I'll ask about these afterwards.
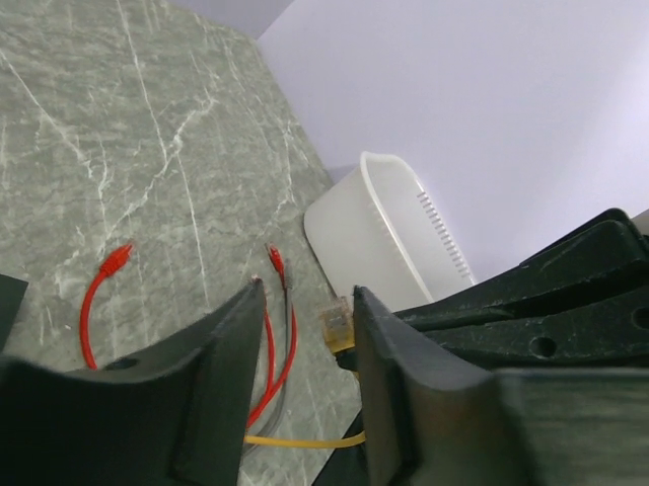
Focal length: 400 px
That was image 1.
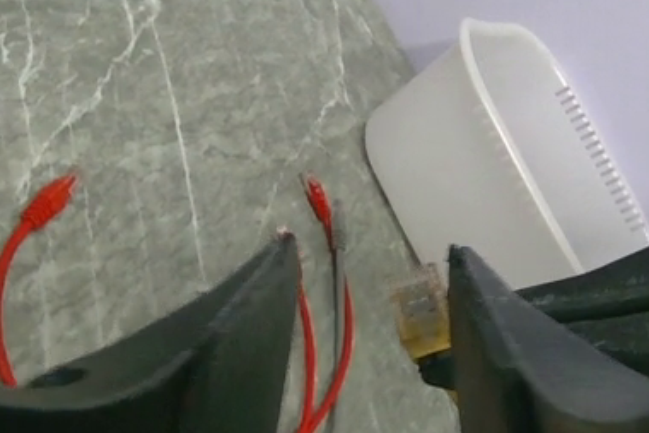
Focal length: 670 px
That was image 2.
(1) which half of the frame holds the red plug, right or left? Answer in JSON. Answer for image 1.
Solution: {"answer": "left"}
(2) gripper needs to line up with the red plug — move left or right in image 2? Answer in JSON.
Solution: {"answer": "left"}
